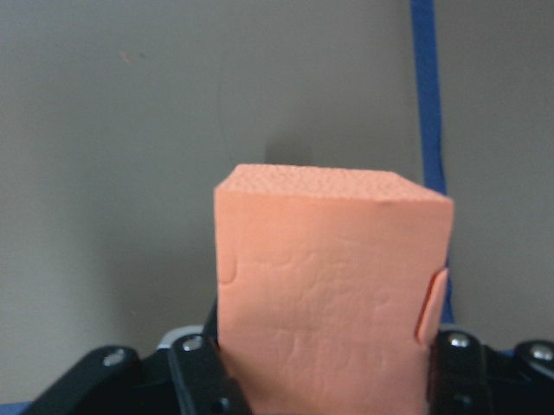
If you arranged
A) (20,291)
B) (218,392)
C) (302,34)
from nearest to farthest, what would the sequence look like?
1. (218,392)
2. (302,34)
3. (20,291)

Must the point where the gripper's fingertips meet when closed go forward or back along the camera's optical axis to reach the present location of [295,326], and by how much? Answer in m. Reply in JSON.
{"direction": "back", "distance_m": 0.052}

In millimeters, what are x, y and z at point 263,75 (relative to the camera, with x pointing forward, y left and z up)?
(176, 9, 57)

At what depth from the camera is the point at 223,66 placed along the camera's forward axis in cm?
17.6

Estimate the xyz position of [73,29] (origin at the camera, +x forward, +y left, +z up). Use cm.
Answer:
(17.4, 9.1, 7.6)

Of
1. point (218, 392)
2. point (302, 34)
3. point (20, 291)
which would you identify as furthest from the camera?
point (20, 291)

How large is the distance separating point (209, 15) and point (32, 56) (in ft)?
0.26

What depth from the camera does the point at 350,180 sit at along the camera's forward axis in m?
0.13

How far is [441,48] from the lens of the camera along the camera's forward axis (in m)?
0.17

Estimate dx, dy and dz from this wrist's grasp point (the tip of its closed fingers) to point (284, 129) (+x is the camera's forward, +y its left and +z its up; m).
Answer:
(0.021, 0.011, 0.073)

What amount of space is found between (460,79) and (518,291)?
0.338 feet

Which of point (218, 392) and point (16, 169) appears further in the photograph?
point (16, 169)

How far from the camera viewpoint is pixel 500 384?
0.312ft

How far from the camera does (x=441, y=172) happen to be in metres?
0.18

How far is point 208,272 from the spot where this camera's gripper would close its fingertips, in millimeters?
58

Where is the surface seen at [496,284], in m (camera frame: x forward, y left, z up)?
(0.191, -0.100, -0.037)

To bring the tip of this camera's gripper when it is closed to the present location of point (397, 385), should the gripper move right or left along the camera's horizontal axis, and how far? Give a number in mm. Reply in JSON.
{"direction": "right", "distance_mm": 20}

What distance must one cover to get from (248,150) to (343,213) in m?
0.09

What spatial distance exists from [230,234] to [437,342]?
0.06m

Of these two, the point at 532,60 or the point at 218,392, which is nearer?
the point at 218,392

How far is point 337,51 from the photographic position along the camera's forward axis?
174 millimetres

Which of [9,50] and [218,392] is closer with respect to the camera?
[218,392]

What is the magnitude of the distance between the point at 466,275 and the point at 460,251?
0.041 feet

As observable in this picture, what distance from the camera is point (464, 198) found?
0.605 ft

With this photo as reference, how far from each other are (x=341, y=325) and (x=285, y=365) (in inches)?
0.75

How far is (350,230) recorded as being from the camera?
0.10 metres

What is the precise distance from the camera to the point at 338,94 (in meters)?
0.18
